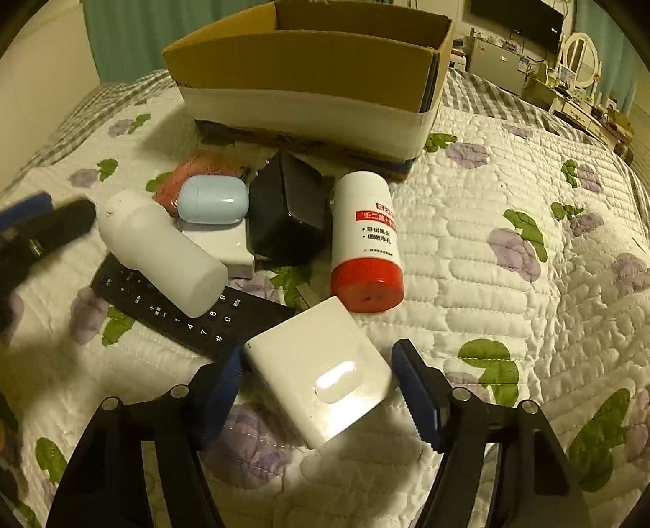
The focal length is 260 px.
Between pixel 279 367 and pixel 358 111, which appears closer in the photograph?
pixel 279 367

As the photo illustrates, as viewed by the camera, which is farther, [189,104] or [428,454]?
[189,104]

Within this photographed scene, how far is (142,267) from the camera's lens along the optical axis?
11.0 centimetres

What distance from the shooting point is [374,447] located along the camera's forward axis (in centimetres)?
9.4

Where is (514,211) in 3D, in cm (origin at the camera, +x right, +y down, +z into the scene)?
(14.7, -4.3, 15.9)

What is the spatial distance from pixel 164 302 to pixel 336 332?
0.099 metres

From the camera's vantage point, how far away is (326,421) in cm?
8.3

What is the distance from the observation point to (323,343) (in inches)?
3.87

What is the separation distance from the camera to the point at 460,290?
131 mm

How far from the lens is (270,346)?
0.093 m

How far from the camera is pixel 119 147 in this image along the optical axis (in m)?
0.212

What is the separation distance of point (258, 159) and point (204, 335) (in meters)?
0.155

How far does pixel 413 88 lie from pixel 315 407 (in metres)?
0.160

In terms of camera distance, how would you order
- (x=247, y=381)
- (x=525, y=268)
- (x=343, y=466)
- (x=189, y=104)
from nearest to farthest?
1. (x=343, y=466)
2. (x=247, y=381)
3. (x=525, y=268)
4. (x=189, y=104)

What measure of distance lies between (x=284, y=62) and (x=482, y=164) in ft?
0.598

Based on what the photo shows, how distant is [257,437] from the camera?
0.096 metres

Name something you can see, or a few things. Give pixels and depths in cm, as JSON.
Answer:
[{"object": "red-capped white bottle", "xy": [365, 239], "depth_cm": 11.7}, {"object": "white rectangular block", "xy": [317, 382], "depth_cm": 8.9}, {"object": "pale blue case", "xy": [213, 200], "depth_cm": 14.6}, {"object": "open cardboard box", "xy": [309, 72], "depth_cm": 12.5}, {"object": "black remote", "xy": [188, 315], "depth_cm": 11.6}, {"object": "black box", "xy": [286, 214], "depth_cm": 13.2}]

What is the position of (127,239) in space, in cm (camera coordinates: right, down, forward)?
(-10.3, -1.4, 10.6)
